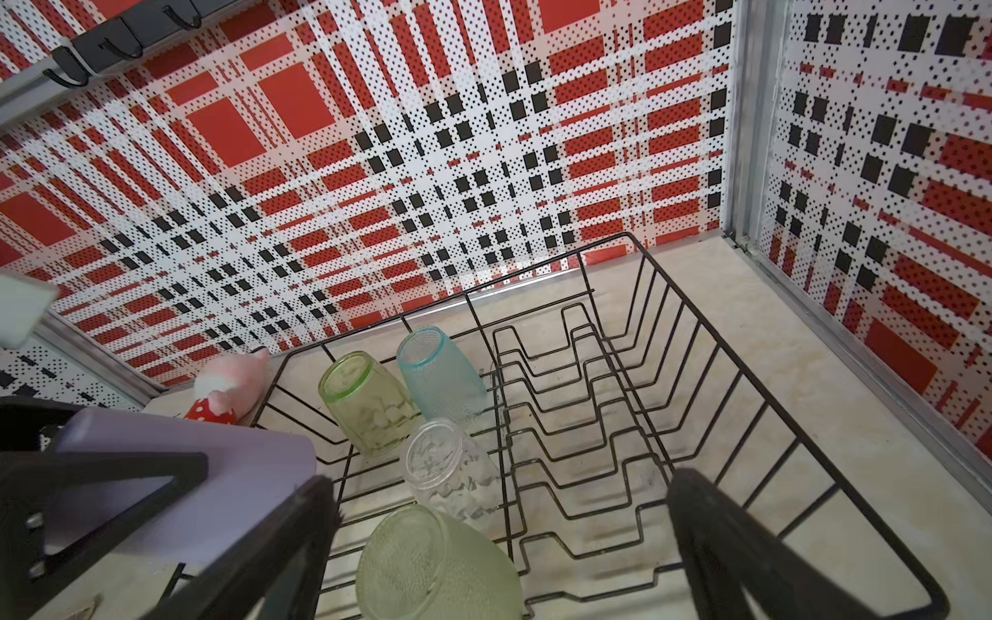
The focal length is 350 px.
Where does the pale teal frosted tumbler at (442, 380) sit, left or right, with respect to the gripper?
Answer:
left
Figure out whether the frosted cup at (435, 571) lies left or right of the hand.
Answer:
left
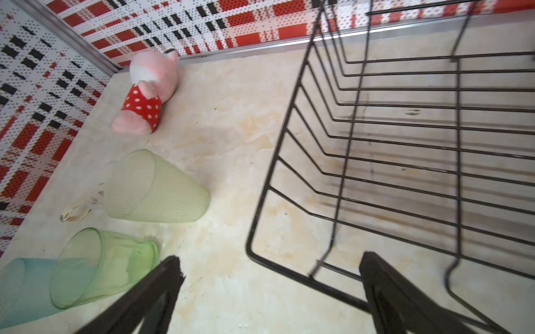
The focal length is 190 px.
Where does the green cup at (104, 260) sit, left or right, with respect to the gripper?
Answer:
left
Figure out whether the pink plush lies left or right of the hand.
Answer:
left
